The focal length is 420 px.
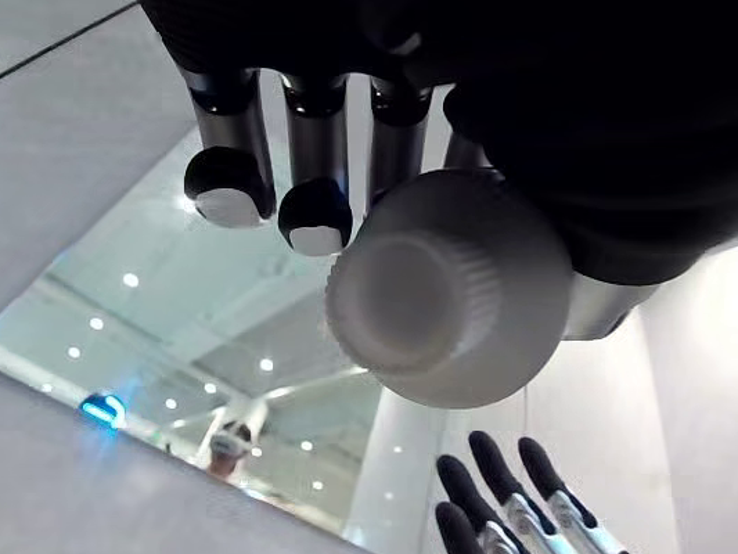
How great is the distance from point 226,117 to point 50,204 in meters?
0.541

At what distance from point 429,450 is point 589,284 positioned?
2.483ft

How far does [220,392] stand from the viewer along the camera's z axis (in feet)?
1.805

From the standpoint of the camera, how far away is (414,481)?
712 mm

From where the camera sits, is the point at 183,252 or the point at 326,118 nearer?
the point at 326,118

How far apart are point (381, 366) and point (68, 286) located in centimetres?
52.7

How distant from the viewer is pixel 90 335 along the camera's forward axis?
0.479 m

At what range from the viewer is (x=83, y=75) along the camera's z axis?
1.970 ft

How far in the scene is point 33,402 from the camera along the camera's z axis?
421 mm

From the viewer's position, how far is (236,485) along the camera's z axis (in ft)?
1.716

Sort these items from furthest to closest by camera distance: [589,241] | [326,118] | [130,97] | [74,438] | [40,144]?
[130,97]
[40,144]
[74,438]
[326,118]
[589,241]

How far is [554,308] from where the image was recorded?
80 millimetres

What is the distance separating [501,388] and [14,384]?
517 millimetres

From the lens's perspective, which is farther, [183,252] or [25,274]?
[183,252]

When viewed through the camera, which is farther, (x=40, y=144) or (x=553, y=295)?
(x=40, y=144)

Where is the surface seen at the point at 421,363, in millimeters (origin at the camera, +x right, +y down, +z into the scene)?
(11, 19, 90)

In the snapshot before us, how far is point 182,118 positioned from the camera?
685mm

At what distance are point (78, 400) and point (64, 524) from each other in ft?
0.397

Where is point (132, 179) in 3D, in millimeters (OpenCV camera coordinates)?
(-336, -139, 587)

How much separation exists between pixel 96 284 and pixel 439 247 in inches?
21.70

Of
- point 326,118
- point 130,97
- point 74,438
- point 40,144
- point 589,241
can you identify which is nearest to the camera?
point 589,241

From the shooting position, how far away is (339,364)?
0.700 meters

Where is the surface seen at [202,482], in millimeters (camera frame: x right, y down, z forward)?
(-202, 251, 497)
